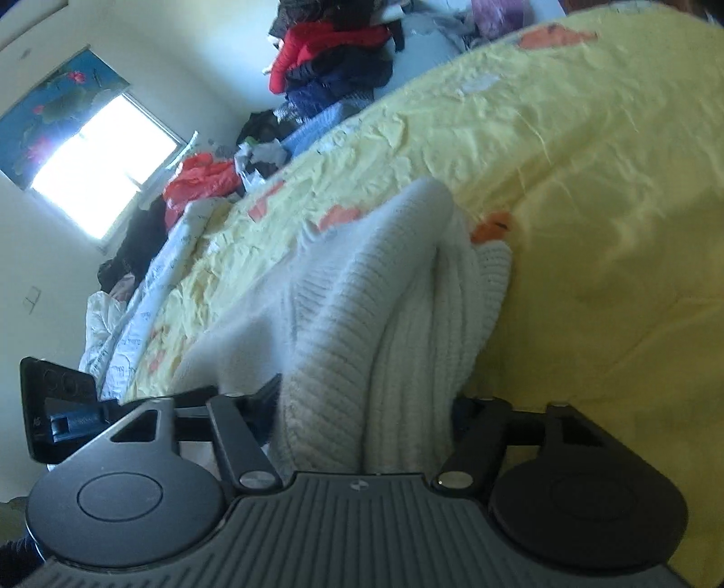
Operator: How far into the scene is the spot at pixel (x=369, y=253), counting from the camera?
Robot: 119 millimeters
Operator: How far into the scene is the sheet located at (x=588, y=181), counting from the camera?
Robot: 162 millimeters
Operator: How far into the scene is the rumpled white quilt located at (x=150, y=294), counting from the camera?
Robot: 706 millimeters
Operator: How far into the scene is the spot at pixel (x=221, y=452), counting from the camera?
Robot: 61 millimeters
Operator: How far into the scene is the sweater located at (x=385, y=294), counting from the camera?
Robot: 112 millimeters
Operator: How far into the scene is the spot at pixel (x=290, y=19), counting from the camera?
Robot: 1285 millimeters
